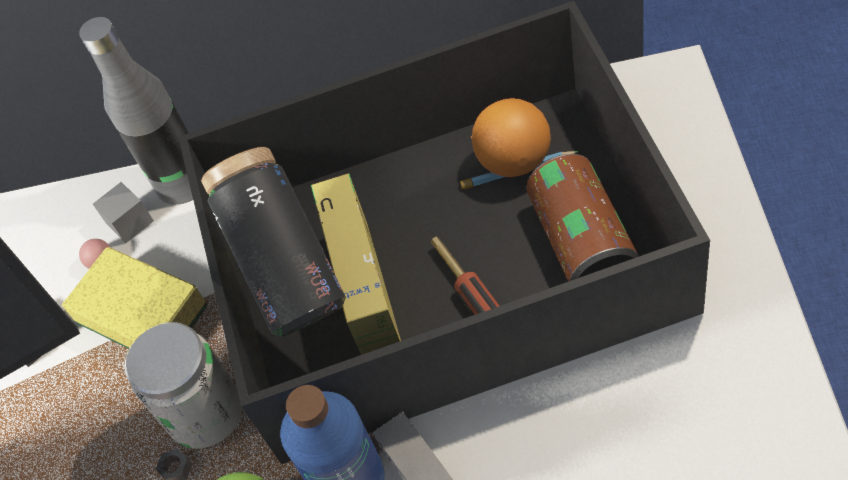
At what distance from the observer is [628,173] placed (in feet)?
3.508

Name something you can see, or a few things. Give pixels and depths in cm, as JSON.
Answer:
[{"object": "nut", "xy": [168, 460], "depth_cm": 100.2}]

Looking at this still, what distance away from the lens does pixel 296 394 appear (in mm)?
853

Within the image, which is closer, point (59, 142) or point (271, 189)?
point (271, 189)

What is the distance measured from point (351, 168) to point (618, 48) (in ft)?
1.928

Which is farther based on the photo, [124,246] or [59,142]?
[59,142]

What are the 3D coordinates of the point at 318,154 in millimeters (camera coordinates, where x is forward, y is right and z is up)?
(1130, -106, 86)

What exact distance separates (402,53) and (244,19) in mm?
223

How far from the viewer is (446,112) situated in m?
1.138

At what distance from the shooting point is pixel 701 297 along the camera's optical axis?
38.58 inches

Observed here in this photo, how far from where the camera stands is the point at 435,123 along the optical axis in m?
1.147

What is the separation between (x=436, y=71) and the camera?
1087 mm

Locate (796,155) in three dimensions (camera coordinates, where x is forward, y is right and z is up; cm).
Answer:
(184.3, 61.2, 13.9)

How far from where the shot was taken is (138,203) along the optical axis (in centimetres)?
114.0

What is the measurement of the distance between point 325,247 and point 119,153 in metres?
0.636

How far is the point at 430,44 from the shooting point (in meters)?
1.531

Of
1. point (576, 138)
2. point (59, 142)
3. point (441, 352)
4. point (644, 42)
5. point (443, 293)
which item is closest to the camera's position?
point (441, 352)

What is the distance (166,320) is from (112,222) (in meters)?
0.143
